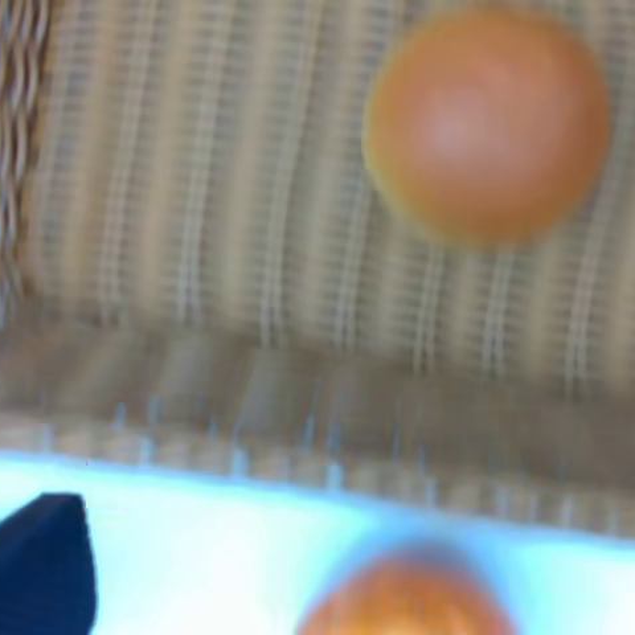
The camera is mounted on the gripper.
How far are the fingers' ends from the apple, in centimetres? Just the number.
12.2
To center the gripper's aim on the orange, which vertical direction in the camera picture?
down
